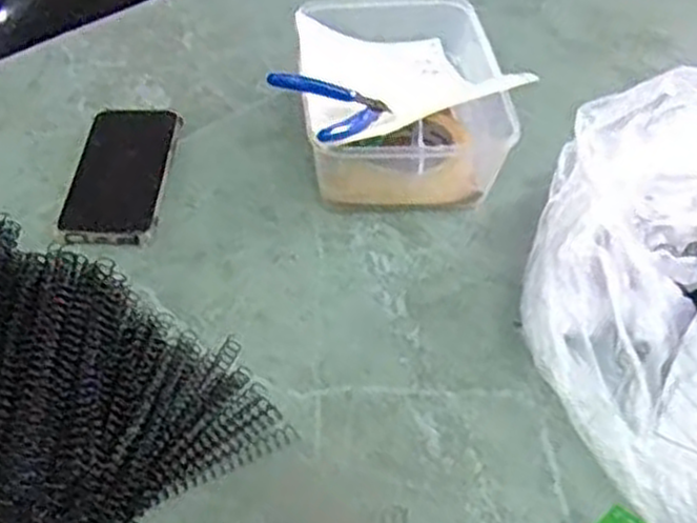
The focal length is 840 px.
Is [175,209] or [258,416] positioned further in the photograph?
[175,209]

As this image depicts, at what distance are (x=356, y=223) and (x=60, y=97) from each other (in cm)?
34.5

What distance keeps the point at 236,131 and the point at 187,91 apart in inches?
3.37

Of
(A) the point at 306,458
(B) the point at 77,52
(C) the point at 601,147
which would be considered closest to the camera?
(A) the point at 306,458

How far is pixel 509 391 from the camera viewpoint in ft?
1.865

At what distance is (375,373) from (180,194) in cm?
24.4

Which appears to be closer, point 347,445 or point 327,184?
point 347,445

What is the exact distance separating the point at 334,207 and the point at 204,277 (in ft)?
0.423

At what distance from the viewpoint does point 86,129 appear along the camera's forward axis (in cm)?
77.5

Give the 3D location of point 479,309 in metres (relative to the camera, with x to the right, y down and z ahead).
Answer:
(0.092, 0.036, 0.625)

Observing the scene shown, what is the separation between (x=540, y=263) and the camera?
0.593 metres

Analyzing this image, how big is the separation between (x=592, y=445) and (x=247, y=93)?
46.9 cm

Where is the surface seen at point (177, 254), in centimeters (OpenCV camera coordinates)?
(-13.3, -0.6, 64.3)

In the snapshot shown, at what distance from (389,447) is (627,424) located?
5.35 inches

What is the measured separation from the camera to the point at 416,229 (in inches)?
26.95

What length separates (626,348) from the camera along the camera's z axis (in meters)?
0.530

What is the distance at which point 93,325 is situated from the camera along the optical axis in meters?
0.496

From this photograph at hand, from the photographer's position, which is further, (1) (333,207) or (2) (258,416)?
(1) (333,207)

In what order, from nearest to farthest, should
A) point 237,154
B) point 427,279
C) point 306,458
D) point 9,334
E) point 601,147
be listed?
point 9,334 → point 306,458 → point 601,147 → point 427,279 → point 237,154

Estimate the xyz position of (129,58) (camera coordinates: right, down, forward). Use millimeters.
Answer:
(-231, -212, 877)

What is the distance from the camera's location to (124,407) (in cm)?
48.9

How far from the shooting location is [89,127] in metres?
0.778

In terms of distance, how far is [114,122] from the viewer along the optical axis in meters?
0.769
